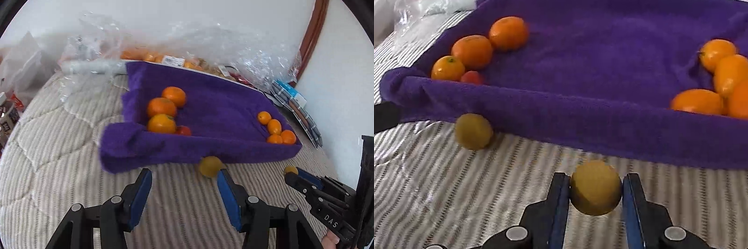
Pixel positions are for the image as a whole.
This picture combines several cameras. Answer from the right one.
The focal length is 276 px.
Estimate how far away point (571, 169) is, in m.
0.172
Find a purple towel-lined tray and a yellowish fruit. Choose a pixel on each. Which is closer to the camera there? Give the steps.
Purple towel-lined tray: pixel (635, 130), depth: about 15.9 cm
Yellowish fruit: pixel (596, 188), depth: about 11.6 cm
Depths: 11.6 < 15.9
Answer: yellowish fruit
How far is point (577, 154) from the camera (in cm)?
18.0
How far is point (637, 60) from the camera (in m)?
0.241
